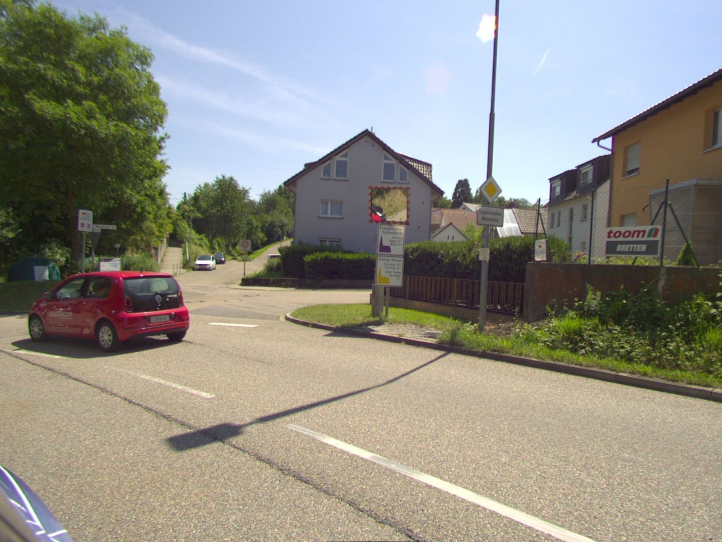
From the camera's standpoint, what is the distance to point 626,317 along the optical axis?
7155 mm

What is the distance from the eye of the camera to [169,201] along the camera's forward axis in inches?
1492

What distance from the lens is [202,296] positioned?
363 inches

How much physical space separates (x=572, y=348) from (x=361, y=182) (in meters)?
27.9

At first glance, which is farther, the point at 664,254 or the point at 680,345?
the point at 664,254

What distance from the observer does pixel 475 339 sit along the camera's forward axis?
7.54 meters

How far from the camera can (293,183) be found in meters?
33.6

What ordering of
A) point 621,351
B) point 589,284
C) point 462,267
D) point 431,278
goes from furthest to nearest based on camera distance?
point 431,278 > point 462,267 > point 589,284 > point 621,351

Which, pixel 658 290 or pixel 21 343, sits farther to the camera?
pixel 21 343

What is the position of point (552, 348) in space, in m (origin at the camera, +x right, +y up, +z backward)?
(3.10, -1.22, -7.21)

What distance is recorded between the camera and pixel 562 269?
28.1 ft

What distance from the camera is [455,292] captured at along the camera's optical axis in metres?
12.1

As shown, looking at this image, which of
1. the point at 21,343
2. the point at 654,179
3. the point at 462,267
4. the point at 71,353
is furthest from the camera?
the point at 654,179

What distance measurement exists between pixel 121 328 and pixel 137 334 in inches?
22.3

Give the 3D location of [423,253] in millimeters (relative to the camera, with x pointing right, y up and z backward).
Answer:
(1978, 529, -14125)

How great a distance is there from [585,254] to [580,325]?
213 cm

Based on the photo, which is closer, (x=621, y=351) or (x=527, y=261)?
(x=621, y=351)

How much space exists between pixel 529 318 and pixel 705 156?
359 inches

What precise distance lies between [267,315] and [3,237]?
55.4ft

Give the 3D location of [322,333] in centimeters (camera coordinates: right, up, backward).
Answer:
(-87, -139, -1035)

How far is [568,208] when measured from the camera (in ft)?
118

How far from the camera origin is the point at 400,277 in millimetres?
11156

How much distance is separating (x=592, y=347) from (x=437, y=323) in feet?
14.6
